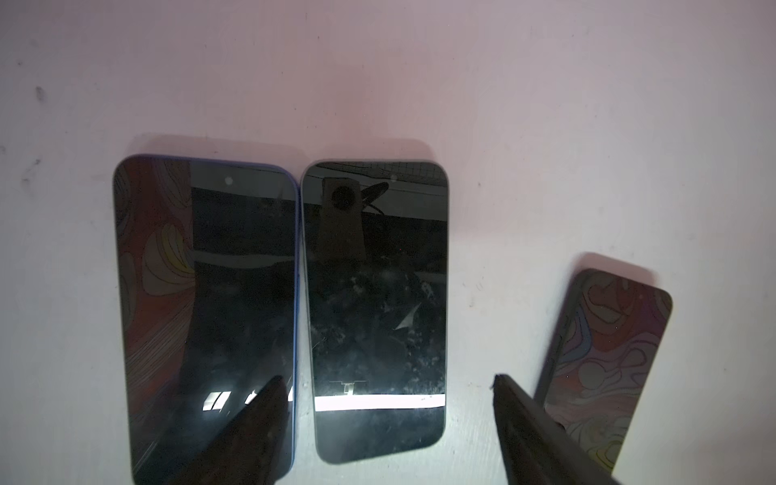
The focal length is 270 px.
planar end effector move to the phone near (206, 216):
81 mm left / 42 mm up
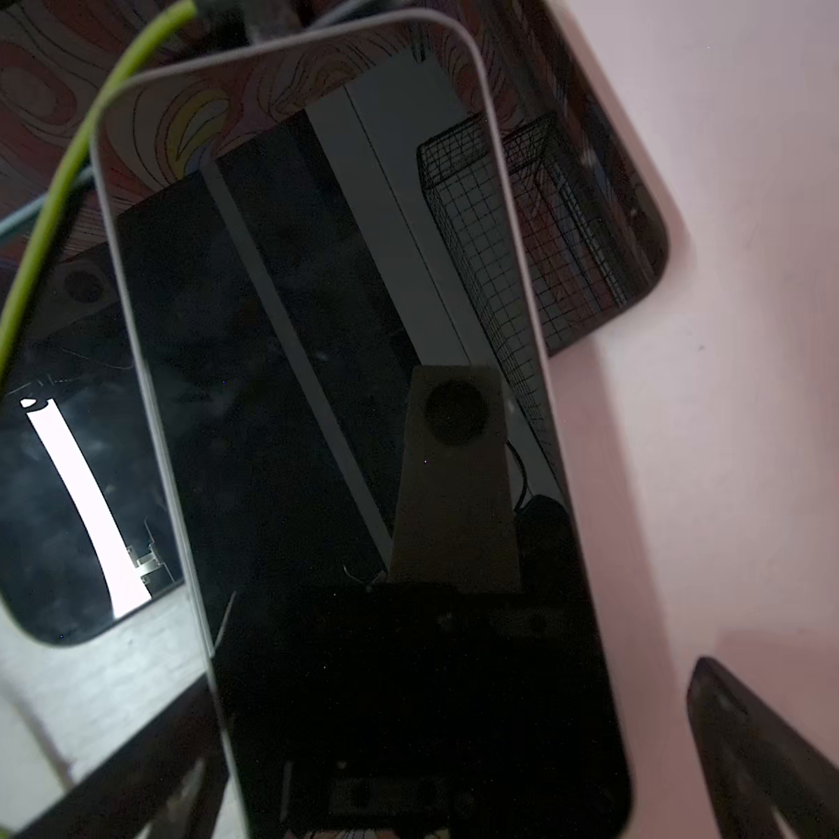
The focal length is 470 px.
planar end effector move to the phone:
27 mm left / 60 mm up
